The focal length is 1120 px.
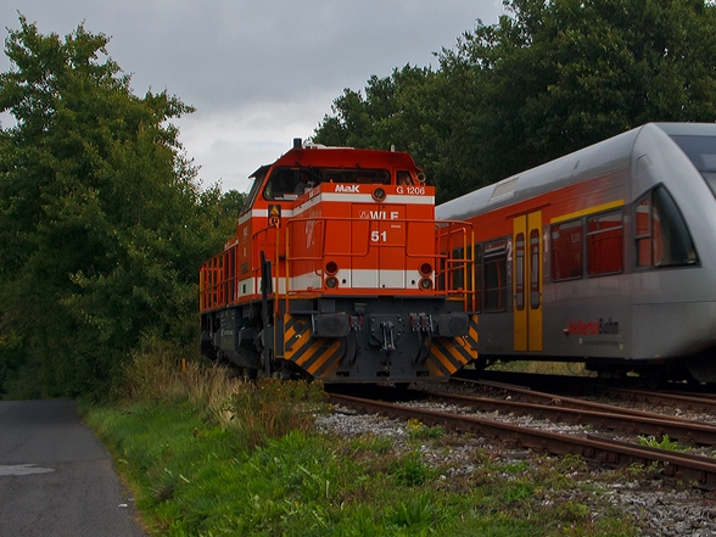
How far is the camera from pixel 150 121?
2787 centimetres

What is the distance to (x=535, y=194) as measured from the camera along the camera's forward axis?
17.8 meters

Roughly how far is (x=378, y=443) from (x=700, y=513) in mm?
4058

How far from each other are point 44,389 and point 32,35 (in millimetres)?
32150

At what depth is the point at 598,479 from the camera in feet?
26.4

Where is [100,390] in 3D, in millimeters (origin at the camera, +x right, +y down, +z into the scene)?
(-5671, 2671, 25752)

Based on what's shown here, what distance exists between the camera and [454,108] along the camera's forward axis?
43.8 meters

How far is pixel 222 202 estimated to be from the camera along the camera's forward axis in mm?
26258

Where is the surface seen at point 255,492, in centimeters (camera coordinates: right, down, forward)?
(-73, 160, 829)

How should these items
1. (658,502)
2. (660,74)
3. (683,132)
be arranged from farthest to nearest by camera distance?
(660,74), (683,132), (658,502)

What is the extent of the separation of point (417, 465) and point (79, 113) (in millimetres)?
20086

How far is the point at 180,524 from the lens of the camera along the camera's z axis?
8472mm

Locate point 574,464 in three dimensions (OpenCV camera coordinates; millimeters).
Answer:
(1662, 1504, 8585)

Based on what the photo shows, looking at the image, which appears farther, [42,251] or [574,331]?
[42,251]

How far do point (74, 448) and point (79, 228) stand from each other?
427 inches

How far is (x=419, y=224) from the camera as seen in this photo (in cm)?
1606

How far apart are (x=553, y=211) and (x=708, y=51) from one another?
68.2 ft

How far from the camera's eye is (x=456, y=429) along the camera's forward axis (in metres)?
11.5

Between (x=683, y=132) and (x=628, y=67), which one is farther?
(x=628, y=67)

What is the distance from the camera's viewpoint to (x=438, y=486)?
315 inches

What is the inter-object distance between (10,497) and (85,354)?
16.2 meters

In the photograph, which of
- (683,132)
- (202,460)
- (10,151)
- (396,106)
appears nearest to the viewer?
(202,460)

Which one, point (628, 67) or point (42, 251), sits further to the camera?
point (628, 67)
